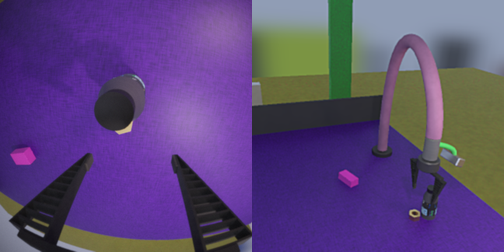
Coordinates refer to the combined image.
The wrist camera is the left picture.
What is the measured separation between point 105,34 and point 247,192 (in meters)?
0.527

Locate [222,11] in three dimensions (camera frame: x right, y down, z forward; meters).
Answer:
(0.138, -0.175, 0.115)

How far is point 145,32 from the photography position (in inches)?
6.07

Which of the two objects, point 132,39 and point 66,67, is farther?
point 66,67

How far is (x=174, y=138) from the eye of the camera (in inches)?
8.44

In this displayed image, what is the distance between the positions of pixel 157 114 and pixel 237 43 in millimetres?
177

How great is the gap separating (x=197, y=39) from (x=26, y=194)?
692mm

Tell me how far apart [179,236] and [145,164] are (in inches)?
17.46

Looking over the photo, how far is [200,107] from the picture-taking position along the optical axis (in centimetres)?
18.7

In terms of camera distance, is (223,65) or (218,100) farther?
(218,100)

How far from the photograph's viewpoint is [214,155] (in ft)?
0.717

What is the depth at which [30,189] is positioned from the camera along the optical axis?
0.366m

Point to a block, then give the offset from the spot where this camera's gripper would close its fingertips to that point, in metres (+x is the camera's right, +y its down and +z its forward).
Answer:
(23, 156), offset (-0.248, 0.040, 0.134)

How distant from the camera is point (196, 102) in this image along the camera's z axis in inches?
7.26

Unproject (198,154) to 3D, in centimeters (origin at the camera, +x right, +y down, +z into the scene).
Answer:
(13.1, 5.3, 22.2)

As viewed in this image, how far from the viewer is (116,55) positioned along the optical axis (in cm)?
17.3

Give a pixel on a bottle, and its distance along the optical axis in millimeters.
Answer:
(119, 101), 95 millimeters

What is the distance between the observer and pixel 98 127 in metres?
0.224

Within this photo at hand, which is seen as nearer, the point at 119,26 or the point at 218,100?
the point at 119,26
